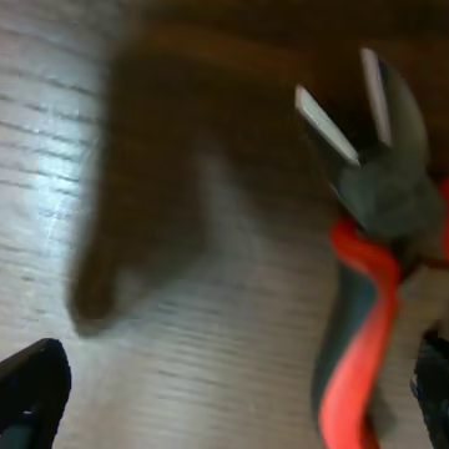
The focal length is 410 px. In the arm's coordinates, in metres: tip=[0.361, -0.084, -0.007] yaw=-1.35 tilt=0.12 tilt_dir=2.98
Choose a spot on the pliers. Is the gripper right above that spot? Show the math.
Pliers: pixel (386, 205)
Spot straight below the gripper: (235, 349)
Gap right in the picture: about 0.024 m
Gap up in the picture: about 0.048 m
Picture right, in the arm's axes = (cos(yaw), sin(yaw)) = (cos(-1.35), sin(-1.35)) = (0.219, -0.976)
Picture up, in the arm's axes = (-sin(yaw), cos(yaw)) = (0.976, 0.219)
Move = gap right * picture right + gap up * picture up = 0.024 * (0.219, -0.976) + 0.048 * (0.976, 0.219) = (0.052, -0.013) m
New position = tip + move = (0.361, -0.084) + (0.052, -0.013) = (0.413, -0.097) m
Length of the move = sqrt(0.052^2 + (-0.013)^2) = 0.054 m
Lined up (within 0.02 m)? 0.054 >= 0.02, so no
